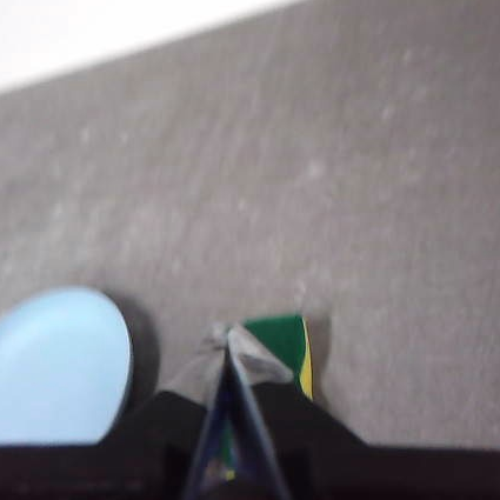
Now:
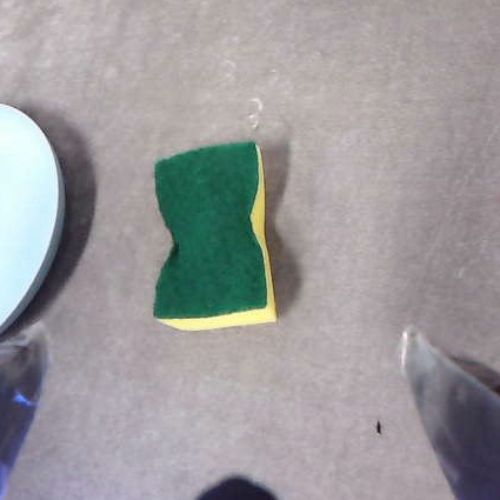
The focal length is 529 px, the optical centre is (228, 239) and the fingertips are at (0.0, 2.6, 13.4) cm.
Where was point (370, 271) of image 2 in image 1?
[411, 429]
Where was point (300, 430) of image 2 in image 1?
out of view
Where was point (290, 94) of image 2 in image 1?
[328, 279]
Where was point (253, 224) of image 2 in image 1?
[302, 384]
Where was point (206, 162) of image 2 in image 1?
[260, 330]
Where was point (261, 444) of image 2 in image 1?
out of view
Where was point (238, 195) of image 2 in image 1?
[288, 358]
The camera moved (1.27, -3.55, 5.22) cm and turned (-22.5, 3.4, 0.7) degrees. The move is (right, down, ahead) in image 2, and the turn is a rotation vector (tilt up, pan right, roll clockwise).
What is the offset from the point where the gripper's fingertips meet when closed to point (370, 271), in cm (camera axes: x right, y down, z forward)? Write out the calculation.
Match in image 1: (411, 429)
Lens distortion: small
Without the rotation = (411, 429) rotated by (22.5, -3.4, -0.7) degrees = (368, 210)
Shift in y = 210 - 271 = -61 px
Pixels from centre = 210 - 239 = -29 px
Depth = (focal length · move down - pixels from centre · move ahead) / shift = (529 · (-3.55) - (-29) · 5.22) / (-61) = (-1877.95 - (-151.38)) / (-61) = -1726.57 / (-61) = 28.3 cm
Right of the camera = (x - centre x) · depth / focal length = (370 - 228) · 28.3 / 529 = 7.6 cm
Down from the camera = (y - centre y) · depth / focal length = (271 - 239) · 28.3 / 529 = 1.7 cm
From the fingertips = (right, down, depth) - fingertips = (7.6, 1.7, 28.3) - (0.0, 2.6, 13.4) = (7.6, -0.9, 14.9) cm
Would the fingertips close on that exact spot? no
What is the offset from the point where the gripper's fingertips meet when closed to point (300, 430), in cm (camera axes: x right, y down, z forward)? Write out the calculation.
Match in image 1: out of view, so can't triangulate
Estimated depth ≈ 27.6 cm
Right of the camera = (x - centre x) · depth / focal length = (300 - 228) · 27.6 / 529 = 3.8 cm
Down from the camera = (y - centre y) · depth / focal length = (430 - 239) · 27.6 / 529 = 10.0 cm
From the fingertips = (right, down, depth) - fingertips = (3.8, 10.0, 27.6) - (0.0, 2.6, 13.4) = (3.8, 7.4, 14.2) cm
Would the fingertips close on that exact spot? no
